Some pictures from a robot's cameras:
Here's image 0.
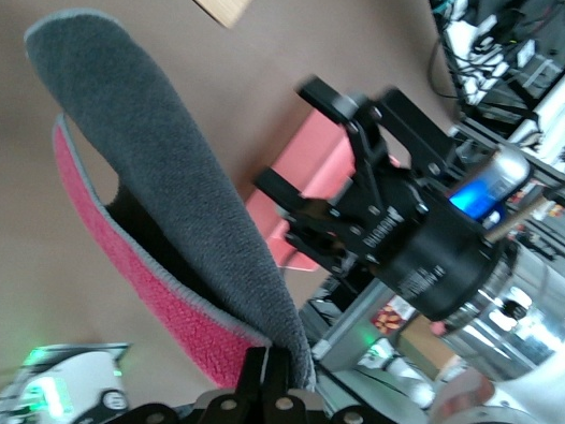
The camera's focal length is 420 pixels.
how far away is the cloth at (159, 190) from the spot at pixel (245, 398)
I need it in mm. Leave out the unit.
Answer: 93
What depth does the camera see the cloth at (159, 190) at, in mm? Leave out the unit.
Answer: 176
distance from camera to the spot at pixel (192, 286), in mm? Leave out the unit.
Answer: 175
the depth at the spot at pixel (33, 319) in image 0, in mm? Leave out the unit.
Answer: 647
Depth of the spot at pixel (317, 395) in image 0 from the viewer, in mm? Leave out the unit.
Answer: 132
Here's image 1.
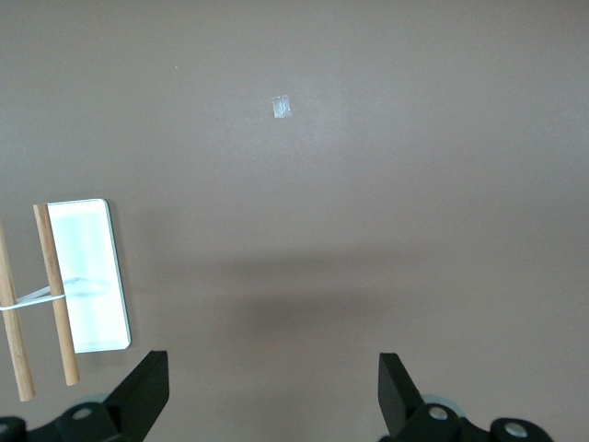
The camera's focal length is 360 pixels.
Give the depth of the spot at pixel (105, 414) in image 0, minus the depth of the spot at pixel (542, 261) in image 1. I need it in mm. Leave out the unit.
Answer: 159
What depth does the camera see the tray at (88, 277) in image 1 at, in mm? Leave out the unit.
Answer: 557
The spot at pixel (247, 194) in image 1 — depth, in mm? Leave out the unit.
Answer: 536
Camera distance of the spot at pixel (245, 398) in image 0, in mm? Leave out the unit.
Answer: 122
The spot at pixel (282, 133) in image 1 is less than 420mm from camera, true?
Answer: no
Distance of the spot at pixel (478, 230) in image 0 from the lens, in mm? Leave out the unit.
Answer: 291
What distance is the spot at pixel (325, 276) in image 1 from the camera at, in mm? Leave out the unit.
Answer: 551
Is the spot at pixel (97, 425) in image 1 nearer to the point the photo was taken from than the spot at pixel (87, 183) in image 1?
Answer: yes
